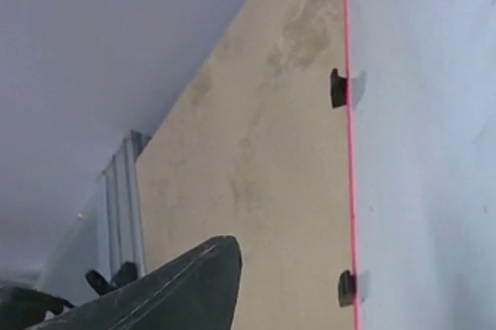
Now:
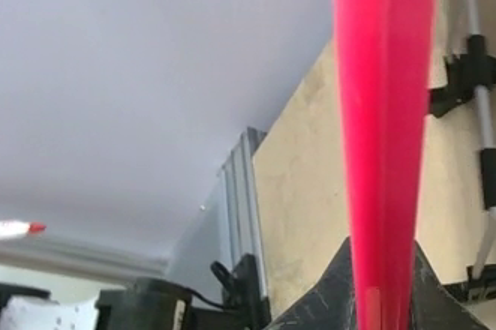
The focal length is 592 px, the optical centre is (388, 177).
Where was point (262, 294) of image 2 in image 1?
hidden
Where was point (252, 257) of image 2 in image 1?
[133, 265]
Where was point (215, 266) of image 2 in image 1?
[91, 275]
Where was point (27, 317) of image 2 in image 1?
out of view
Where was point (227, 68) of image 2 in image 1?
[108, 67]
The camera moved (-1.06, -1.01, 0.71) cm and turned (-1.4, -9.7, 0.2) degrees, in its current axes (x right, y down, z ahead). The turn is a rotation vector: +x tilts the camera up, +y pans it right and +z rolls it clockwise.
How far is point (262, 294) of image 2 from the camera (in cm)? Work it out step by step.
Match in image 1: hidden, so can't triangulate
Depth by eye ≈ 63.4 cm
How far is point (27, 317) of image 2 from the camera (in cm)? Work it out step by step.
Match in image 1: out of view, so can't triangulate
Depth by eye ≈ 52.0 cm
